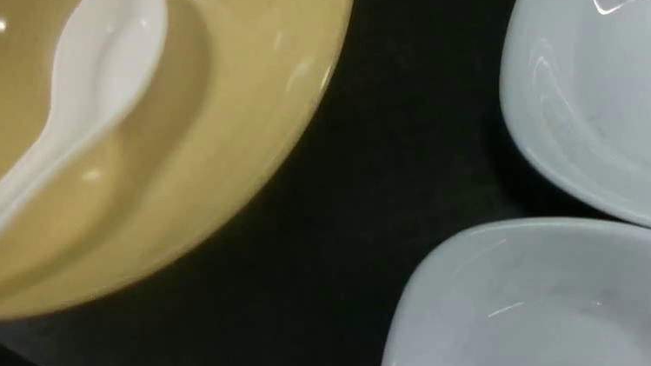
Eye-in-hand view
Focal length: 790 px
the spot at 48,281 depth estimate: 22.0cm
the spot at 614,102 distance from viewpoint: 27.0cm
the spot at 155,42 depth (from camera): 28.8cm
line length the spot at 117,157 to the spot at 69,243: 4.6cm
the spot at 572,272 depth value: 25.4cm
